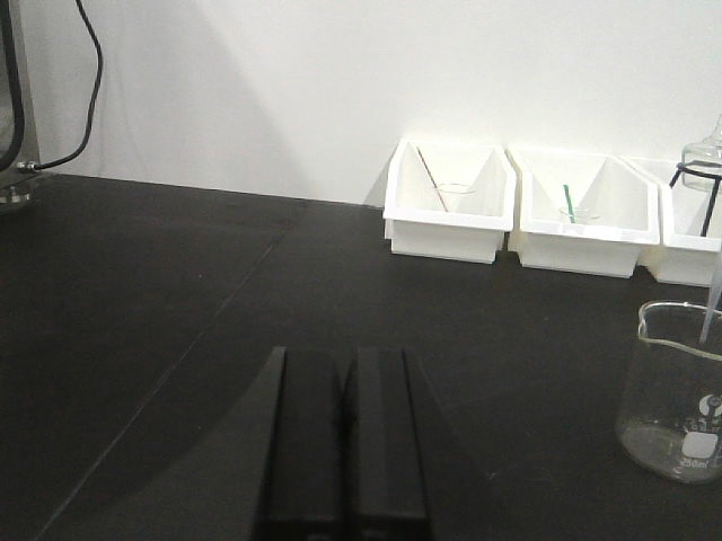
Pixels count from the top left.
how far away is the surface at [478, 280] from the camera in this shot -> 649mm
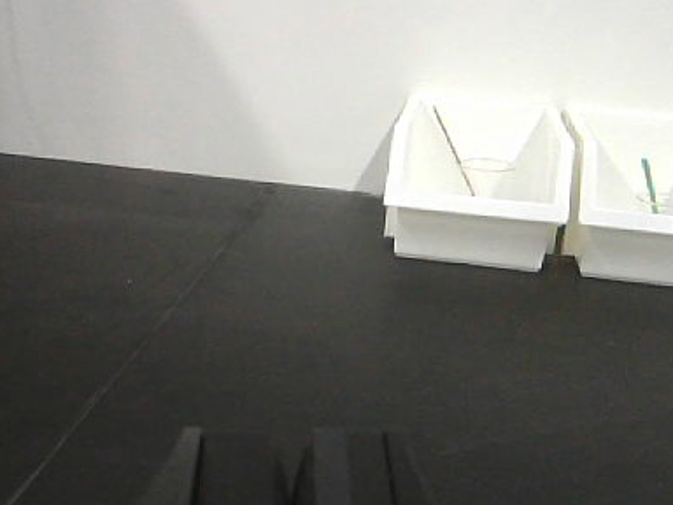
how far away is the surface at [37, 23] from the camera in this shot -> 977mm
